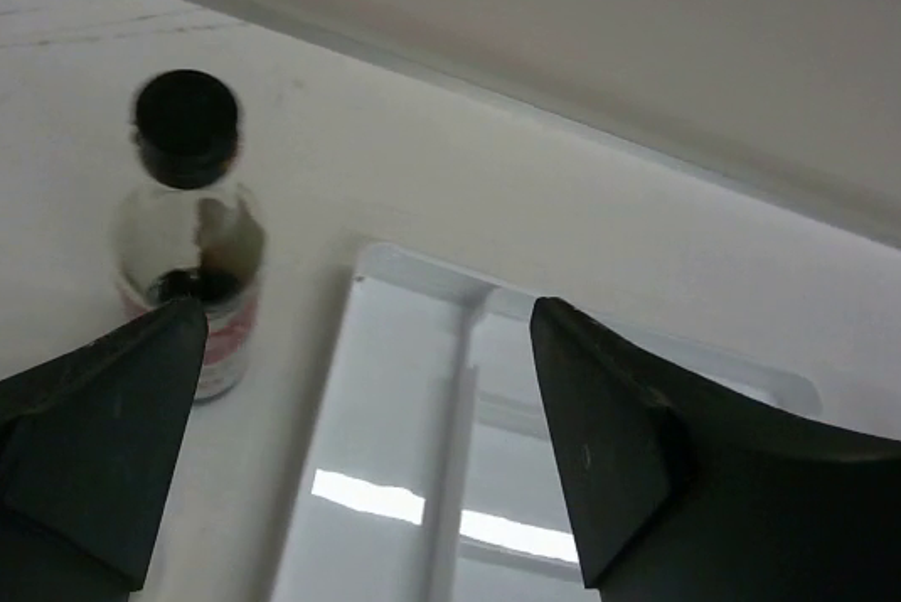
1. Left or right: which way must the jaws travel to line up with the tall bottle?
left
2. if the hand moves 100 millimeters straight ahead, does it still fall short of the tall bottle
Yes or no?
no
3. How far does the hand need to go straight ahead to be even with the white divided tray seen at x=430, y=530, in millimetres?
34 millimeters
4. How far do I need to slide sideways to line up with the white divided tray, in millimetres?
31 millimeters to the right
